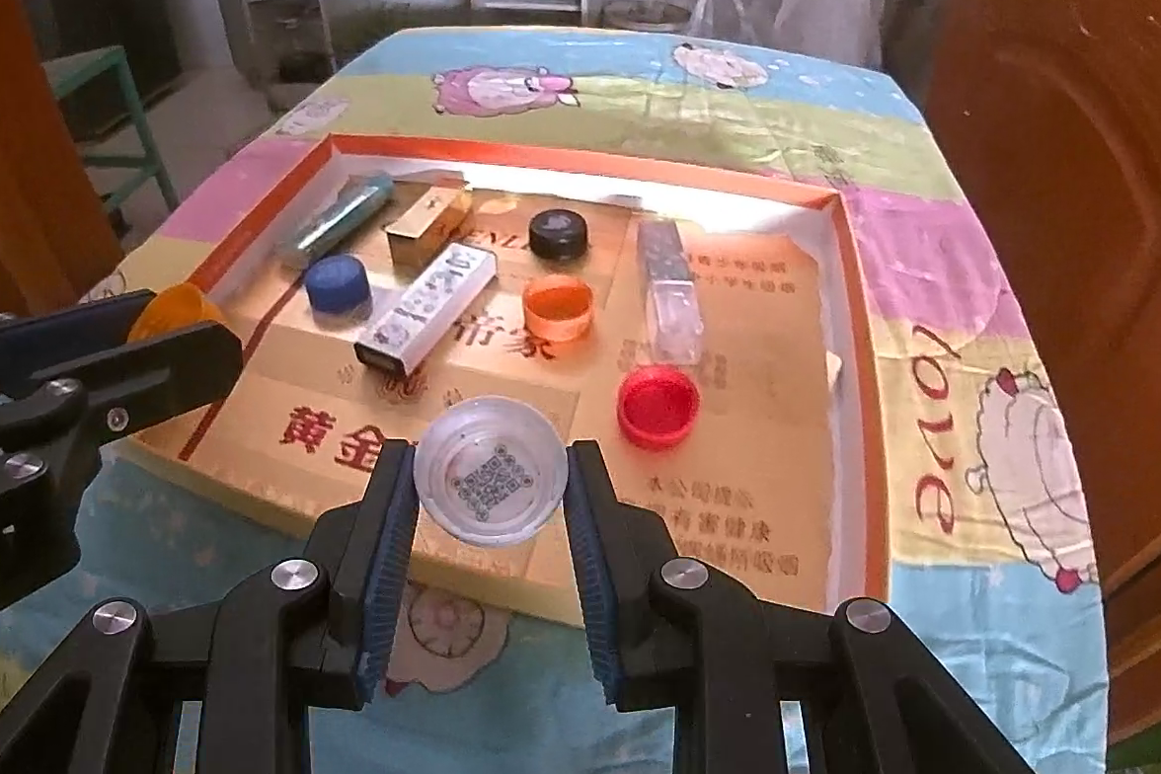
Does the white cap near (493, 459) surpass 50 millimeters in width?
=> no
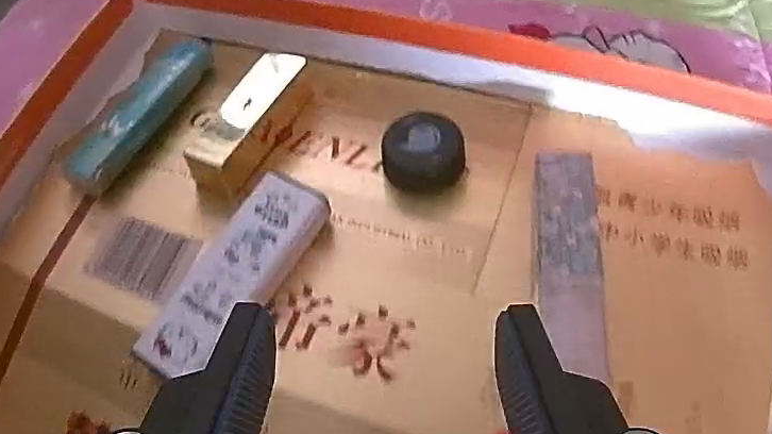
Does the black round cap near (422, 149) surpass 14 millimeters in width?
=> yes
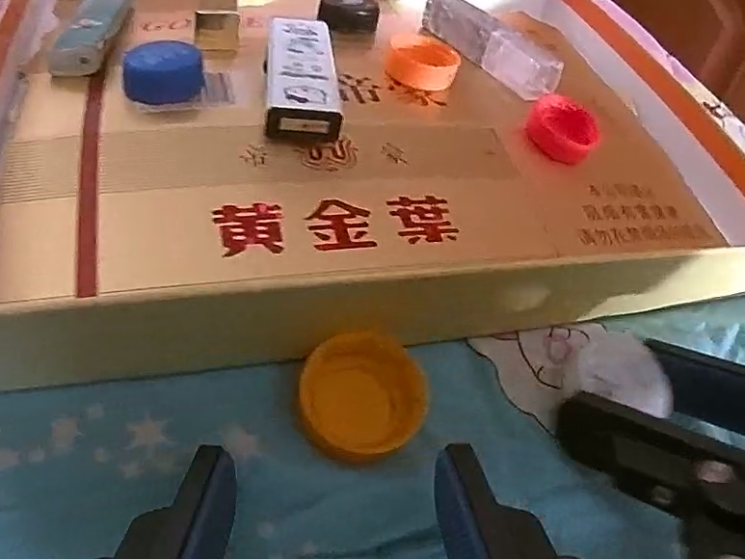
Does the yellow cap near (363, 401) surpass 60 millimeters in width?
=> no
